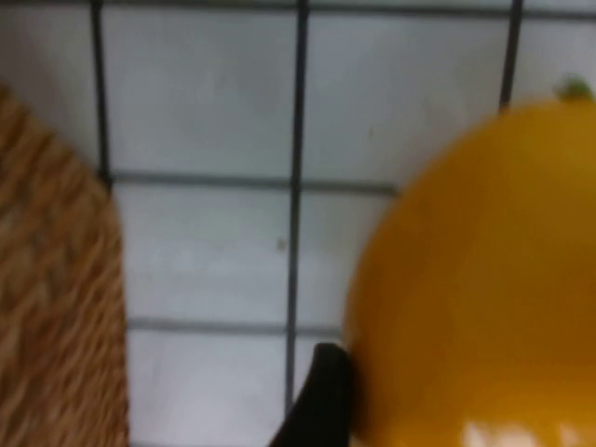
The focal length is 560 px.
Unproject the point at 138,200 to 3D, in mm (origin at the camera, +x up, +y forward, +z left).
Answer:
(10, 189, 51)

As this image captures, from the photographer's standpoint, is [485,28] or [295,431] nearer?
[295,431]

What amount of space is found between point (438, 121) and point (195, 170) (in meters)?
0.080

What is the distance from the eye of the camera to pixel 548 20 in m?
0.169

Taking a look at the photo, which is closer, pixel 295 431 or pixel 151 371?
pixel 295 431

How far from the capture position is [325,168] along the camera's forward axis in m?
0.185

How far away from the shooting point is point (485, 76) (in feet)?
0.574

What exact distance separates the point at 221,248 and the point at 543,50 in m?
0.120

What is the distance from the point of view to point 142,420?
0.214m

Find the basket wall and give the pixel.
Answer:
(51, 306)

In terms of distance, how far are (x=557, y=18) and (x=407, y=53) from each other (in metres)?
0.045

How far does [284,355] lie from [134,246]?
0.067 m

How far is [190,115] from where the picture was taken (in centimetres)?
18.0

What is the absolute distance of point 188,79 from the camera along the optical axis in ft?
0.580

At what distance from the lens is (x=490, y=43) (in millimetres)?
172

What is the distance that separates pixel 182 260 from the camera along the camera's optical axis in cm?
19.5

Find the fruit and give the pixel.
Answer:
[483, 280]

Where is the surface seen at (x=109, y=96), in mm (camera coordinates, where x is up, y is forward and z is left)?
(42, 179, 57)
